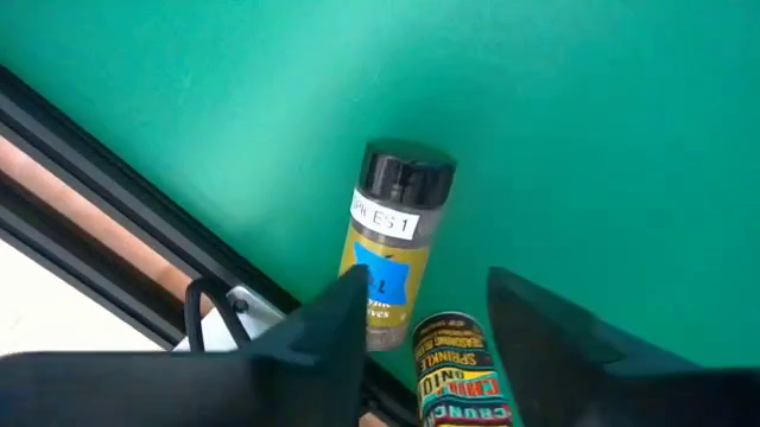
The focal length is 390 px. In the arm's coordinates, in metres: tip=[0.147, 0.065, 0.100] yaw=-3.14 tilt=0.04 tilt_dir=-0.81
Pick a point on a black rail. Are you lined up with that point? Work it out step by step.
Black rail: at (107, 166)
Where the gripper would land: (410, 213)
Error right in the image ~ -0.162 m
Error up in the image ~ 0.014 m
Image right, in the arm's axes = (cos(yaw), sin(yaw)) = (cos(-3.14), sin(-3.14)) = (-1.000, -0.002)
Image up, in the arm's axes = (-sin(yaw), cos(yaw)) = (0.002, -1.000)
Move = error right * image right + error up * image up = -0.162 * (-1.000, -0.002) + 0.014 * (0.002, -1.000) = (0.162, -0.014) m
Goal = tip + move = (0.147, 0.065) + (0.162, -0.014) = (0.309, 0.051) m
Distance to move = sqrt(0.162**2 + (-0.014)**2) = 0.163 m
Lined up (within 0.02 m)? 0.163 >= 0.02, so no
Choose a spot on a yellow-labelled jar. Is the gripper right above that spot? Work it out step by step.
Yellow-labelled jar: at (392, 263)
Where the gripper would land: (410, 213)
Error right in the image ~ -0.008 m
Error up in the image ~ -0.026 m
Image right, in the arm's axes = (cos(yaw), sin(yaw)) = (cos(-3.14), sin(-3.14)) = (-1.000, -0.002)
Image up, in the arm's axes = (-sin(yaw), cos(yaw)) = (0.002, -1.000)
Move = error right * image right + error up * image up = -0.008 * (-1.000, -0.002) + (-0.026) * (0.002, -1.000) = (0.008, 0.026) m
Goal = tip + move = (0.147, 0.065) + (0.008, 0.026) = (0.155, 0.091) m
Distance to move = sqrt(0.008**2 + 0.026**2) = 0.027 m
Lined up (within 0.02 m)? 0.027 >= 0.02, so no
